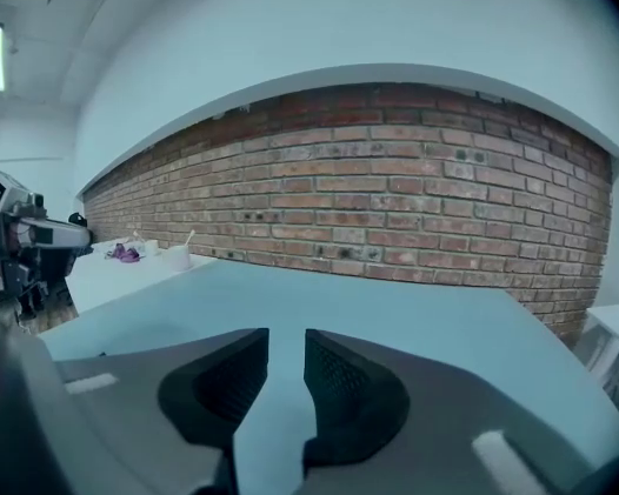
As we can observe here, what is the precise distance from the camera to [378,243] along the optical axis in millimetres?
573

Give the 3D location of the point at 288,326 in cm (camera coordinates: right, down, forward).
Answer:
(-4.0, 16.4, 35.0)

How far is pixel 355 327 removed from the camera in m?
0.356

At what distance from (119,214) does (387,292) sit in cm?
202.2

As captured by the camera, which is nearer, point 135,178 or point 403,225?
point 403,225

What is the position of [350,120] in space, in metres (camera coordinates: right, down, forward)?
(0.143, -0.413, 0.509)

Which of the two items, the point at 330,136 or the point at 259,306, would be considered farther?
the point at 330,136

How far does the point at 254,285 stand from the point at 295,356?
1.006 feet

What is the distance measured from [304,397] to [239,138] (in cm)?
82.2

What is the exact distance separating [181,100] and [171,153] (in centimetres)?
33.6

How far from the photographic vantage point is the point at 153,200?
84.1cm

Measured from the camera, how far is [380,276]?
0.591m

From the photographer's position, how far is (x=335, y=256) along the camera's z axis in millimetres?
620

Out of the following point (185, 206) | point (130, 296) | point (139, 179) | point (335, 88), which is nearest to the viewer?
point (130, 296)

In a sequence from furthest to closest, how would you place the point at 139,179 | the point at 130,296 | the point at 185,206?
the point at 139,179
the point at 185,206
the point at 130,296

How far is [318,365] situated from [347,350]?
0.026 m

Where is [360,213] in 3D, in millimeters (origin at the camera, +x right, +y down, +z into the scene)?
(167, -110, 569)

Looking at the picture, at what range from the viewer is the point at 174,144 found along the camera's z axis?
0.707 meters

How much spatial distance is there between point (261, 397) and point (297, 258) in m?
0.498

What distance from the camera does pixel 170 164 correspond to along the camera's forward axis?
29.37 inches

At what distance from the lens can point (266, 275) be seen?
0.608 m

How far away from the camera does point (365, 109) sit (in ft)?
1.599

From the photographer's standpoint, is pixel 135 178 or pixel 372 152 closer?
pixel 372 152
